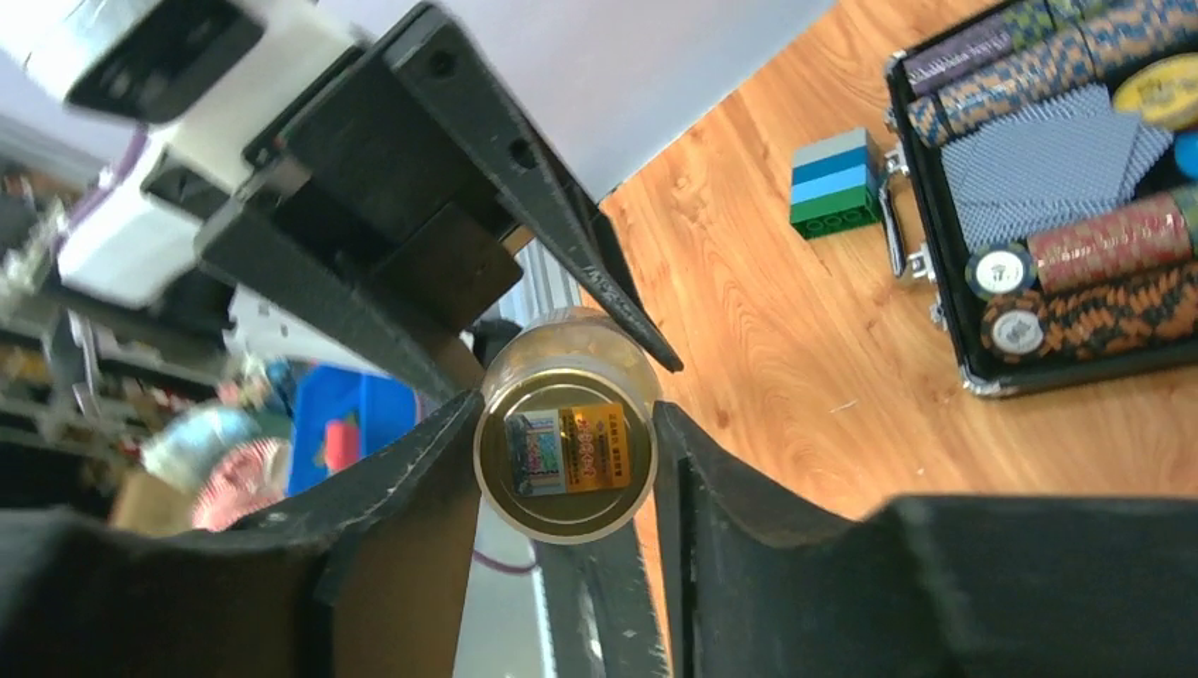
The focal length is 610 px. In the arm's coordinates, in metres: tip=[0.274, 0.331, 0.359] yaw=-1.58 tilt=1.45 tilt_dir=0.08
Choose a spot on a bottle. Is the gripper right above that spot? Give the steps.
Bottle: pixel (571, 389)
Spot straight below the gripper: (568, 408)
Gap right in the image ≈ 0.014 m
Gap up in the image ≈ -0.005 m (measured in the arm's xy plane; from this camera angle, the point appears above the landing spot)
Image right, in the arm's axes = (cos(yaw), sin(yaw)) = (cos(-1.58), sin(-1.58)) = (-0.009, -1.000)
Image up, in the arm's axes = (-sin(yaw), cos(yaw)) = (1.000, -0.009)
Move = gap right × image right + gap up × image up = 0.014 × (-0.009, -1.000) + (-0.005) × (1.000, -0.009) = (-0.005, -0.014) m
Goal = tip + move = (0.274, 0.331) + (-0.005, -0.014) = (0.269, 0.317) m
Distance to move = √((-0.005)² + (-0.014)²) = 0.015 m
Lined up (within 0.02 m)? 0.015 < 0.02, so yes
